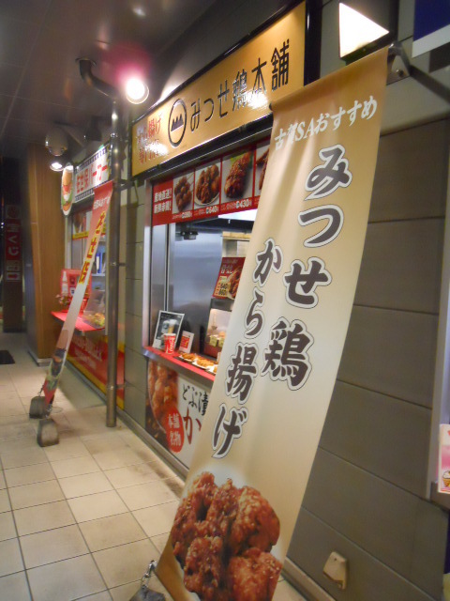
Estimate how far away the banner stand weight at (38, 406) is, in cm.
443.9
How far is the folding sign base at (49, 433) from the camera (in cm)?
379.2
